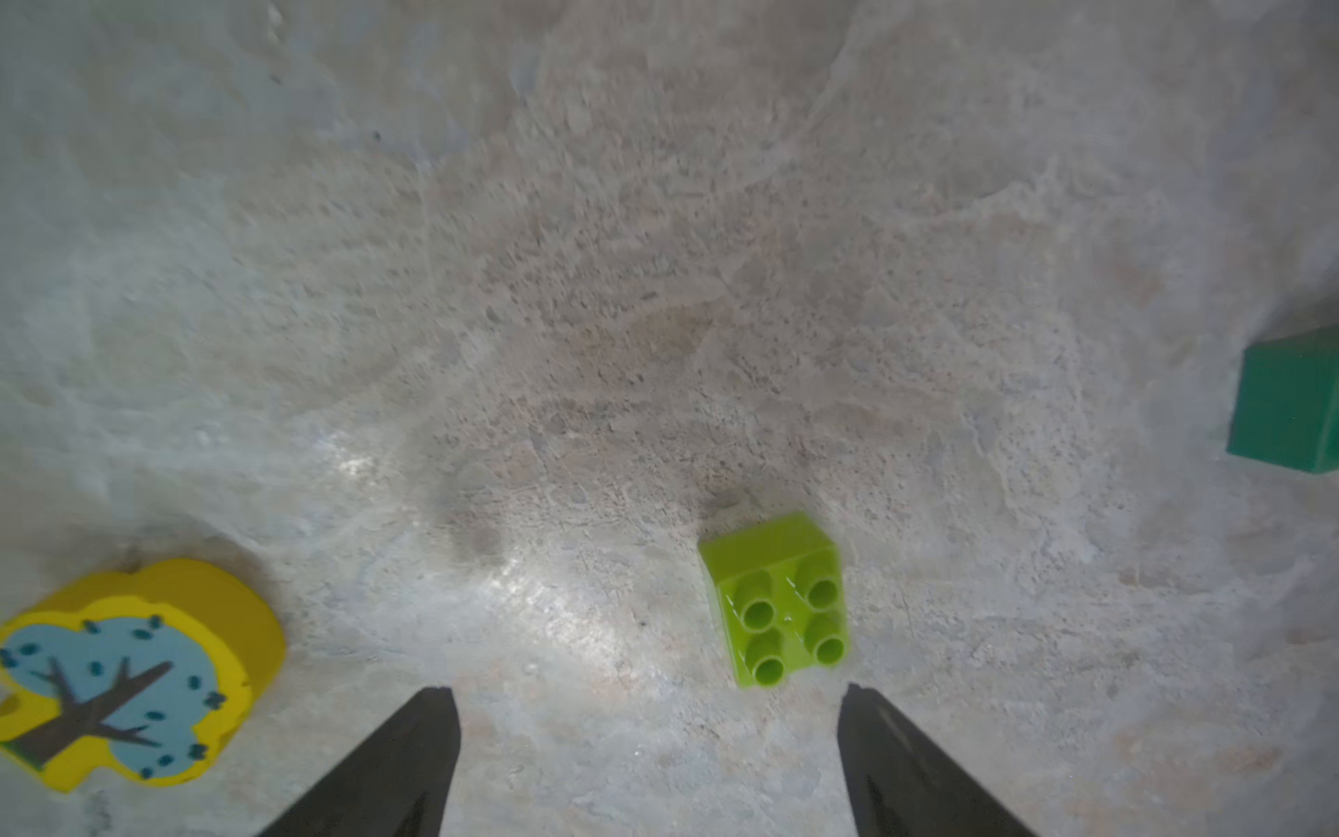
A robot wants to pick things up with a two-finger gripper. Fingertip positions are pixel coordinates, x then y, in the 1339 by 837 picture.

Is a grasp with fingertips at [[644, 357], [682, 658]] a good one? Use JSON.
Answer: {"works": false, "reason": "slips"}

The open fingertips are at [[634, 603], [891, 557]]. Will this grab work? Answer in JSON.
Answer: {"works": true}

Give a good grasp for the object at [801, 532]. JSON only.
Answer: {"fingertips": [[669, 613], [862, 564]]}

